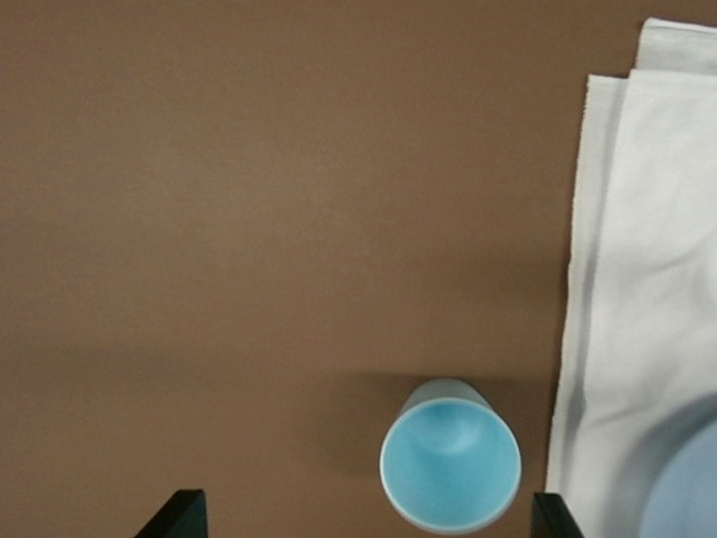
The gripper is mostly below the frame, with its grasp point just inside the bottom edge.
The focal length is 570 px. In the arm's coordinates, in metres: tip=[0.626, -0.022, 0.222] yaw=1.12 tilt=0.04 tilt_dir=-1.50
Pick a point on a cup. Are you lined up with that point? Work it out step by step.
Cup: pixel (449, 455)
Going straight down, the gripper lands at: (399, 369)
Gap right in the picture ≈ 0.034 m
Gap up in the picture ≈ -0.058 m
Picture right, in the arm's axes = (cos(yaw), sin(yaw)) = (cos(1.12), sin(1.12)) = (0.436, 0.900)
Picture up, in the arm's axes = (-sin(yaw), cos(yaw)) = (-0.900, 0.436)
Move = gap right · picture right + gap up · picture up = 0.034 · (0.436, 0.900) + (-0.058) · (-0.900, 0.436) = (0.067, 0.005) m
New position = tip + move = (0.626, -0.022) + (0.067, 0.005) = (0.693, -0.017) m
Length of the move = √(0.067² + 0.005²) = 0.067 m
Lined up (within 0.02 m)? 0.067 ≥ 0.02, so no
